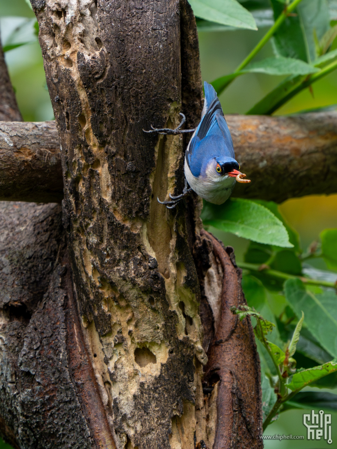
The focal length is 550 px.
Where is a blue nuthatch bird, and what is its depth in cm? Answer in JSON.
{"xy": [208, 155], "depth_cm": 47.0}
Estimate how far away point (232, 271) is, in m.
0.544
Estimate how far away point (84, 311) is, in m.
0.484
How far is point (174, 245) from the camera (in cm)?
47.6
